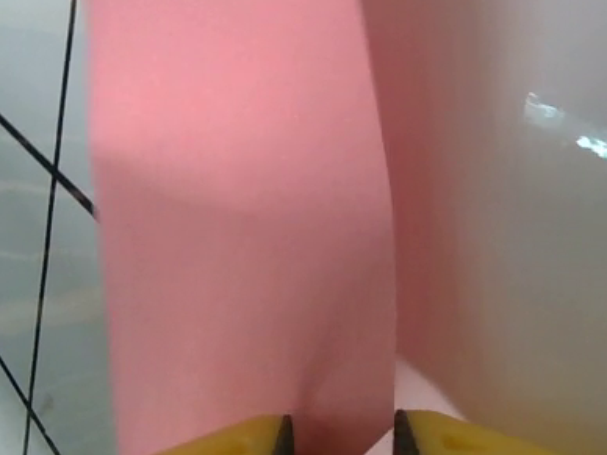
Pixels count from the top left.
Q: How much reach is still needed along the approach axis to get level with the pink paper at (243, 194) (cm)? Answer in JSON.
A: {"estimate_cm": 3.6}
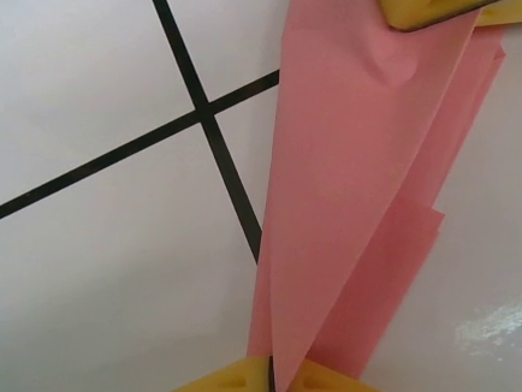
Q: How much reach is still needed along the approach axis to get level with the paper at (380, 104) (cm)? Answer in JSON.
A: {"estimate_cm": 3.3}
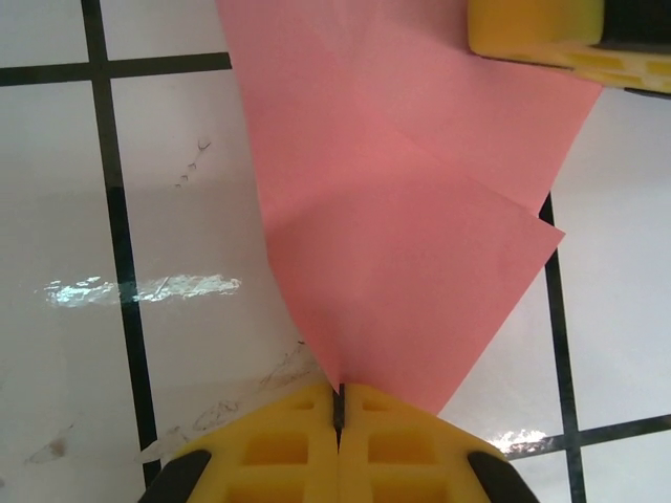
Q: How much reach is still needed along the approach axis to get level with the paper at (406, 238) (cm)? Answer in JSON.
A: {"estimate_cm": 1.9}
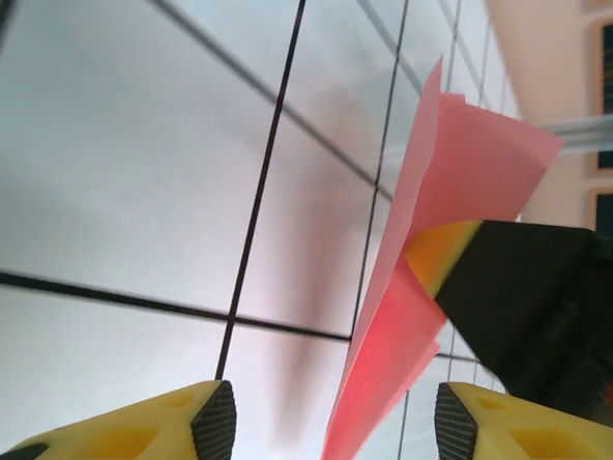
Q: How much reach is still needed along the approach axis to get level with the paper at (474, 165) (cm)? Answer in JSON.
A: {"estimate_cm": 11.6}
